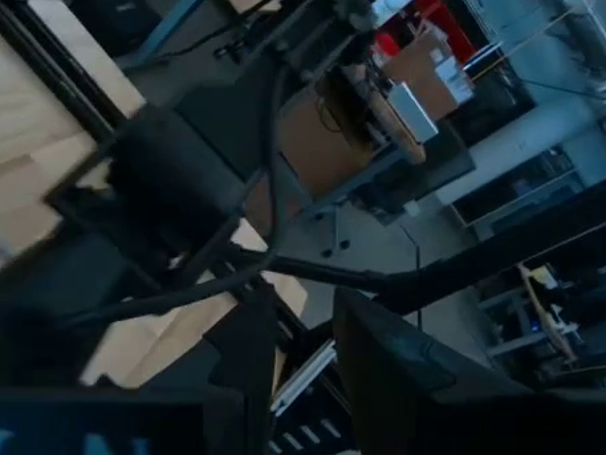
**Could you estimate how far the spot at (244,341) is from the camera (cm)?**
about 7 cm

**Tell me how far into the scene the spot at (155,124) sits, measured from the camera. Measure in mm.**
about 211 mm

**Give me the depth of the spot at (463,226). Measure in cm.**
about 611 cm

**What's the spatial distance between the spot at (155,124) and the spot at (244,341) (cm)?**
about 17 cm

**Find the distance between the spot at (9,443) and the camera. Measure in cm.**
about 3 cm

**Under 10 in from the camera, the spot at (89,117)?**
no

